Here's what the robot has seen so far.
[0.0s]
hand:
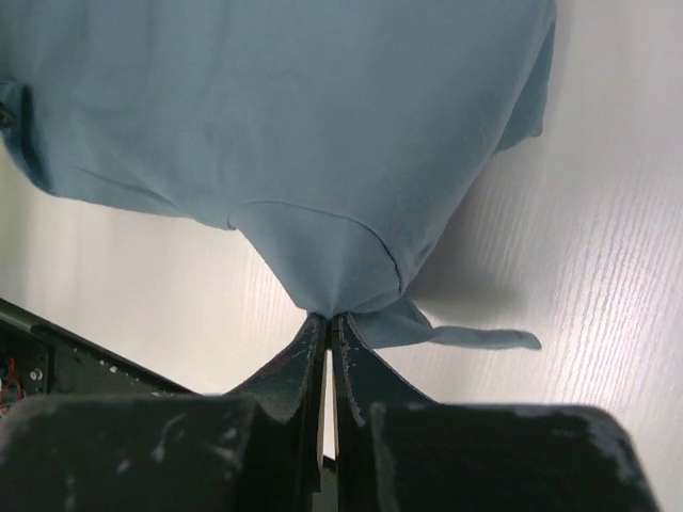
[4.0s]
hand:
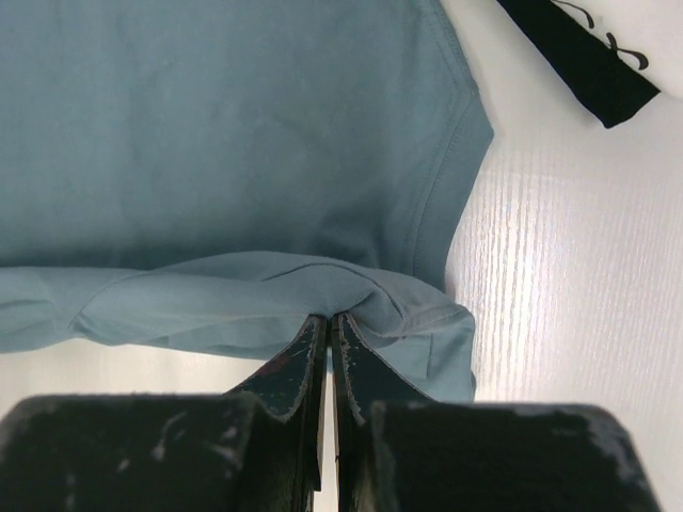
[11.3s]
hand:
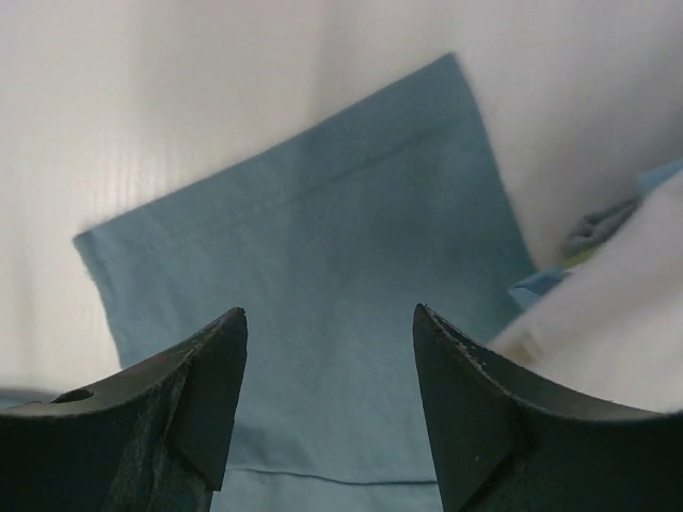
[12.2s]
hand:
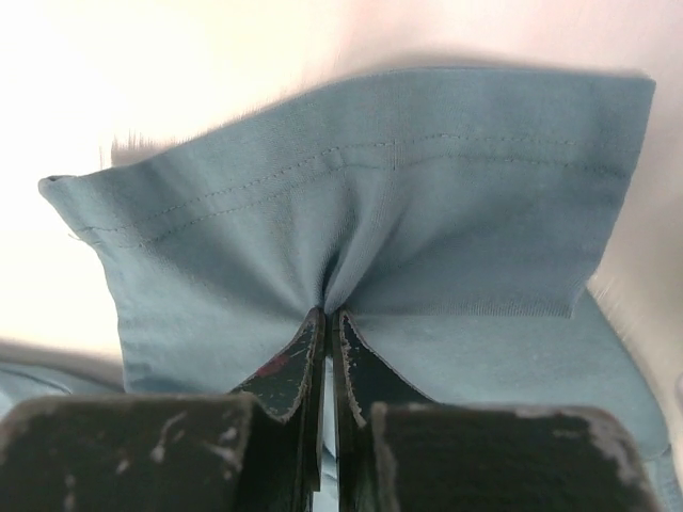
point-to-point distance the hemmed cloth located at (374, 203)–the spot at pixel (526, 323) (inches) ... 2.7
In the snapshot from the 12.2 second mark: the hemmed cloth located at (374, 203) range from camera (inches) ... 4.8
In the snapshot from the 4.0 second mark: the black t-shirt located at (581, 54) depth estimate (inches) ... 7.6
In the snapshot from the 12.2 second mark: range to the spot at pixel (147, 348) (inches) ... 6.2
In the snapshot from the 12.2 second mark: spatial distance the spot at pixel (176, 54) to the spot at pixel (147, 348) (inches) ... 4.1
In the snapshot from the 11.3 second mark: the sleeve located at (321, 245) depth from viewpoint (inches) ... 7.2
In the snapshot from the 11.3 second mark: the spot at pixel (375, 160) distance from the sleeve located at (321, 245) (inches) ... 1.7
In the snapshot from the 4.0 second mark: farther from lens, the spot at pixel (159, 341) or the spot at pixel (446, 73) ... spot at pixel (159, 341)
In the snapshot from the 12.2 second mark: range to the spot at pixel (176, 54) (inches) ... 4.4
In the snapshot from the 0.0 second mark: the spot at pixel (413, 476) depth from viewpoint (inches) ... 1.2
